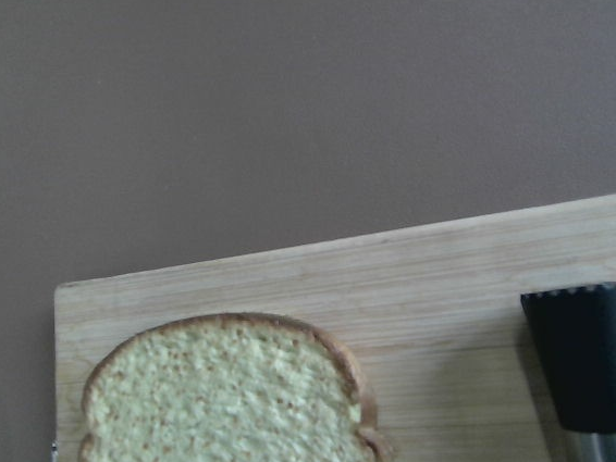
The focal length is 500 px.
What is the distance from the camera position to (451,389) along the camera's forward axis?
0.497 feet

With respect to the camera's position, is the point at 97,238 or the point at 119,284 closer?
the point at 119,284

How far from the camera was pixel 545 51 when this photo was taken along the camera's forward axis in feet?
0.582

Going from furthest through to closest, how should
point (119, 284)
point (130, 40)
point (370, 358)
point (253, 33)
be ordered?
point (130, 40)
point (253, 33)
point (119, 284)
point (370, 358)

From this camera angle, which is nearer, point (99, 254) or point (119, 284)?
point (119, 284)

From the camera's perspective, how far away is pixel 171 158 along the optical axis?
225 millimetres

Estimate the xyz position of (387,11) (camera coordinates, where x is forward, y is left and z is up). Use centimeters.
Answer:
(20.0, -3.2, 8.8)

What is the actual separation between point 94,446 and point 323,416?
0.079 meters

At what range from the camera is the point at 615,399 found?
0.118 meters

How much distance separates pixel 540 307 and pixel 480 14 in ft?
0.389

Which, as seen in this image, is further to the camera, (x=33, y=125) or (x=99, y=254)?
(x=33, y=125)

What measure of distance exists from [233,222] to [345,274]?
0.063 m

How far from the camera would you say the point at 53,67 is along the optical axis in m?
0.259

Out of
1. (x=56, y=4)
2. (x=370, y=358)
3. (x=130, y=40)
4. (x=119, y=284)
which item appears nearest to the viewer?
(x=370, y=358)

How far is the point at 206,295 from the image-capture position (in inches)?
7.13

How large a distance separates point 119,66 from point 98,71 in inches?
0.49

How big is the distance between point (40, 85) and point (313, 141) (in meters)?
0.155

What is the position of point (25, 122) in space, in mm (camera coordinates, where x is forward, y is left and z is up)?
(259, 144, 55)

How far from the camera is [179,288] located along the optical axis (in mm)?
185

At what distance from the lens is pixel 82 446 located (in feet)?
0.553

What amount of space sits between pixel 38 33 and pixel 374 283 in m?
0.228

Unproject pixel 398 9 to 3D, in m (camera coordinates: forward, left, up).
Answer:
(0.199, -0.036, 0.089)

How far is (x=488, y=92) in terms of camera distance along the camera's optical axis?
18.2 centimetres
